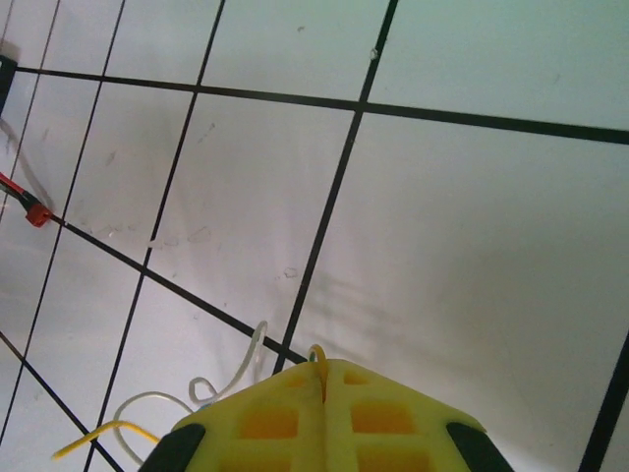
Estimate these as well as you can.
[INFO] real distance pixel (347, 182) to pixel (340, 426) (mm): 100
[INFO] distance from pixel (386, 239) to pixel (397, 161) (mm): 28
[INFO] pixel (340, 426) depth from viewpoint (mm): 63
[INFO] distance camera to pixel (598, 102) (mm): 108
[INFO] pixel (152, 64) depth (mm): 227
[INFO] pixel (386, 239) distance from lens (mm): 137
